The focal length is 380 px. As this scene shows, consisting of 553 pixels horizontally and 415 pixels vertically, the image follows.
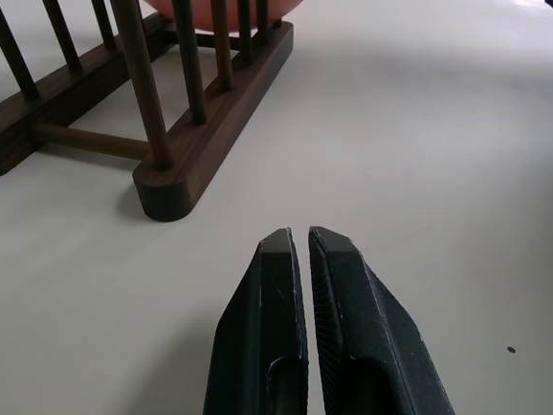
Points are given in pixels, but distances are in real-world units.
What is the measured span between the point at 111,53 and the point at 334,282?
247 millimetres

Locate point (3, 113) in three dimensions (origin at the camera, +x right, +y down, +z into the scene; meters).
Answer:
(-0.142, -0.049, 0.191)

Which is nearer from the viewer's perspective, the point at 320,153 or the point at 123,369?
the point at 123,369

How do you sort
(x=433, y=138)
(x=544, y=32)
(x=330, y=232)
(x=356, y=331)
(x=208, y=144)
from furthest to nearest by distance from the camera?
(x=544, y=32) → (x=433, y=138) → (x=208, y=144) → (x=330, y=232) → (x=356, y=331)

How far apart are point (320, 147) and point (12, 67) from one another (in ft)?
0.553

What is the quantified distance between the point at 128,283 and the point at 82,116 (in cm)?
14.0

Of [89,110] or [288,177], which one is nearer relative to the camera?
[288,177]

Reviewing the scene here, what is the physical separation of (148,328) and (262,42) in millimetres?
214

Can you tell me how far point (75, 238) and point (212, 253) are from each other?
0.190ft

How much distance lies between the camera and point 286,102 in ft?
0.787

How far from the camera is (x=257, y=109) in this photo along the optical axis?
0.233m

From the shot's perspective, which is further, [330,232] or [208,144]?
[208,144]

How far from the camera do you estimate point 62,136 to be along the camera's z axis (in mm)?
188

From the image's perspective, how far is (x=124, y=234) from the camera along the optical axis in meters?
0.154

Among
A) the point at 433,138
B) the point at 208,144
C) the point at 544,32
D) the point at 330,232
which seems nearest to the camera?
the point at 330,232

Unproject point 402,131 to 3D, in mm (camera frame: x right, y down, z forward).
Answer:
(72, -43, 218)

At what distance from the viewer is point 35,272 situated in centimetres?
13.8

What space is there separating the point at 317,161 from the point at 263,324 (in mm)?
140

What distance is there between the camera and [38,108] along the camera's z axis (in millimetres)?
196

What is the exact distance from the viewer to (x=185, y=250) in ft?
0.489

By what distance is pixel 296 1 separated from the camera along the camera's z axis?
0.275m

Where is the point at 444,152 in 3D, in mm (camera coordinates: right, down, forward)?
(89, -29, 204)

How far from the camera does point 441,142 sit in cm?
21.0
